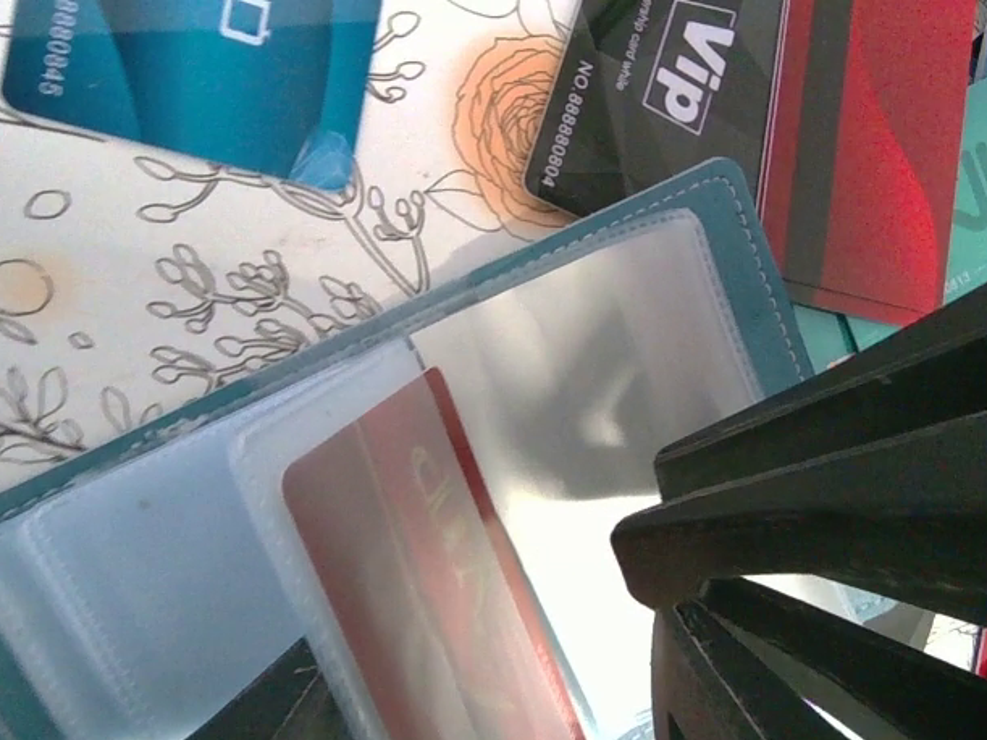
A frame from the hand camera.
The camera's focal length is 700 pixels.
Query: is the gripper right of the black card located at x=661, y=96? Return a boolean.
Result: false
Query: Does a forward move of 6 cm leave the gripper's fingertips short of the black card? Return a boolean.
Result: true
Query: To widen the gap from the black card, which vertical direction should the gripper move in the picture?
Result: down
